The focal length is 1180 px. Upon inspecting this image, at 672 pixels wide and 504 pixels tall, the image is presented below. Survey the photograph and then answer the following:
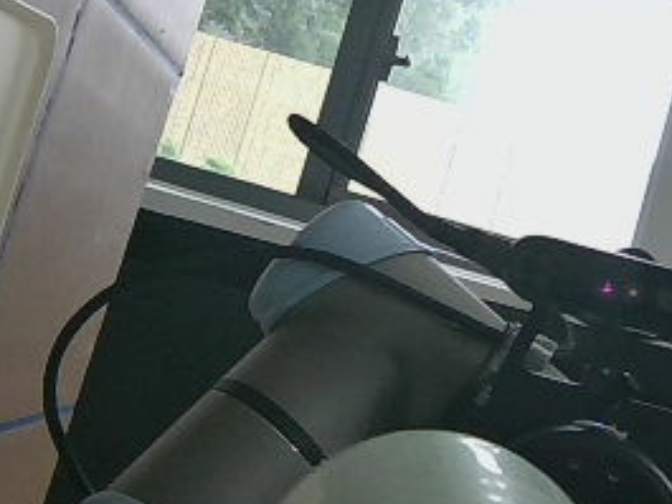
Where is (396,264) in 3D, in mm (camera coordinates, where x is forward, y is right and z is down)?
(549, 28, 6)

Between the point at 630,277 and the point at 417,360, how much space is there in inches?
4.58

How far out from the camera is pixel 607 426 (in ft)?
1.419

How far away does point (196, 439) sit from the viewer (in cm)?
47.6

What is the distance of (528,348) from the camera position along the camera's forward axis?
1.523ft

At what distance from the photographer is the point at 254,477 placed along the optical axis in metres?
0.465

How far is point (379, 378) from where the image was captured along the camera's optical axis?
0.508 metres

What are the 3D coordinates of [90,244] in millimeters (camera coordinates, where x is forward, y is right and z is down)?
(1221, -250, -8)

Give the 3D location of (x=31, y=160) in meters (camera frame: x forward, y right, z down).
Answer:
(0.974, -0.248, -0.075)

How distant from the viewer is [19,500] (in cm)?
124.4

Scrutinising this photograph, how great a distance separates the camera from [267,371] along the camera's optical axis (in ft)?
1.658

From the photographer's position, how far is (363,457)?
0.576ft

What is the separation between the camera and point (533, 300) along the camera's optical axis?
17.62 inches
